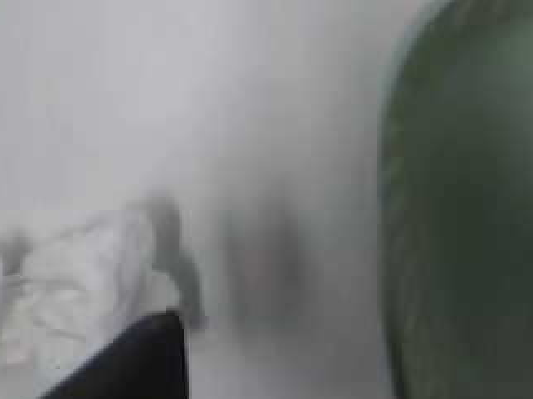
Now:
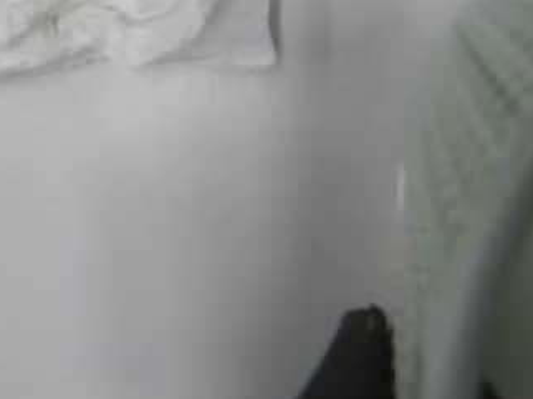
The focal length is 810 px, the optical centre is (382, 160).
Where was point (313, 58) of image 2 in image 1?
[234, 329]
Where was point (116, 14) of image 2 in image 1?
[47, 329]
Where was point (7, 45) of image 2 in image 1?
out of view
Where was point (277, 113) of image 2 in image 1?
[206, 381]
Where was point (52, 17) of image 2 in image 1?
out of view
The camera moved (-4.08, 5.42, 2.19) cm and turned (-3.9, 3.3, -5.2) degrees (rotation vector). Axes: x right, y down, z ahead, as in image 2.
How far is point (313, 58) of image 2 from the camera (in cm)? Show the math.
Match in image 1: (234, 329)
Lens distortion: small
Without the rotation = (234, 329) rotated by (3.9, -3.3, 5.2) degrees = (175, 258)
Disparity in y = 258 − 58 = 200 px
Pixels from centre = 258 − 160 = 98 px
Depth = (focal length × move down − pixels from centre × move ahead) / disparity = (810 × 5.42 − 98 × 2.19) / 200 = (4390.2 − 214.62) / 200 = 4175.58 / 200 = 20.9 cm
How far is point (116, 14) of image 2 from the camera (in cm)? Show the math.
Match in image 1: (47, 329)
Lens distortion: small
Without the rotation = (47, 329) rotated by (3.9, -3.3, 5.2) degrees = (-17, 242)
Disparity in y = 242 − 14 = 228 px
Pixels from centre = 242 − 160 = 82 px
Depth = (focal length × move down − pixels from centre × move ahead) / disparity = (810 × 5.42 − 82 × 2.19) / 228 = (4390.2 − 179.58) / 228 = 4210.62 / 228 = 18.5 cm
